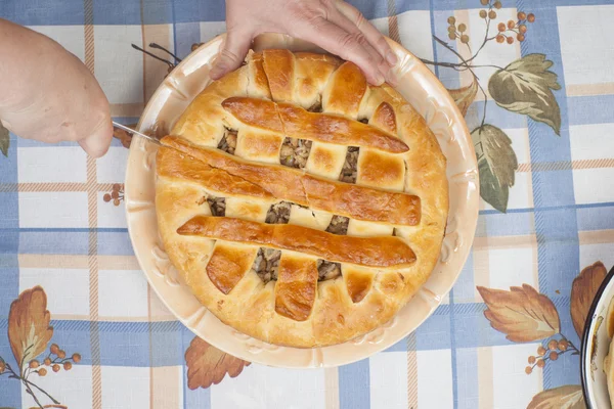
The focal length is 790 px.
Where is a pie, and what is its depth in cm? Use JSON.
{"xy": [301, 199], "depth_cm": 66.3}
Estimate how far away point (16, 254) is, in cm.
76.3
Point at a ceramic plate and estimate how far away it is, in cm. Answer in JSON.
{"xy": [254, 348], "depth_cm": 71.2}
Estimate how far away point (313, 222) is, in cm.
67.2
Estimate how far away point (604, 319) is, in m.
0.688
